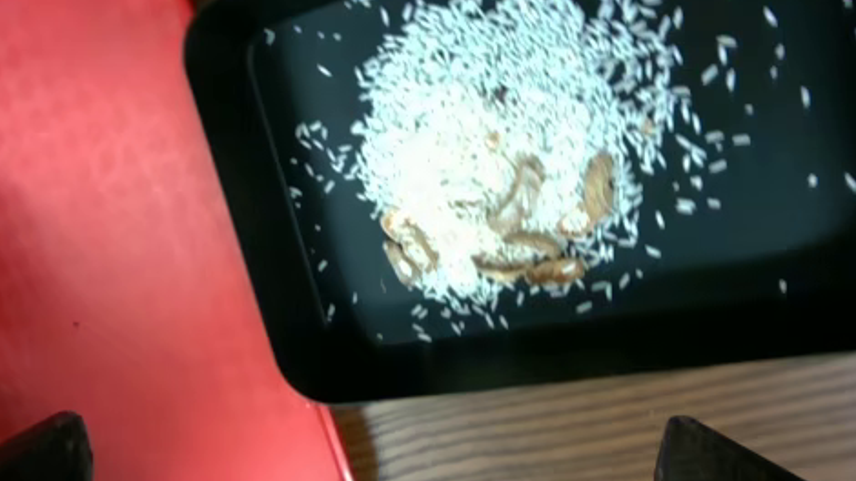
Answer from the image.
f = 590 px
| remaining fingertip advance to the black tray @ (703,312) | 14.1 cm |
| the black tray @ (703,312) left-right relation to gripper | right |
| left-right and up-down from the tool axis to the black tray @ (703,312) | right 14.0 cm, down 6.6 cm |
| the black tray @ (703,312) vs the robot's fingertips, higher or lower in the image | higher |
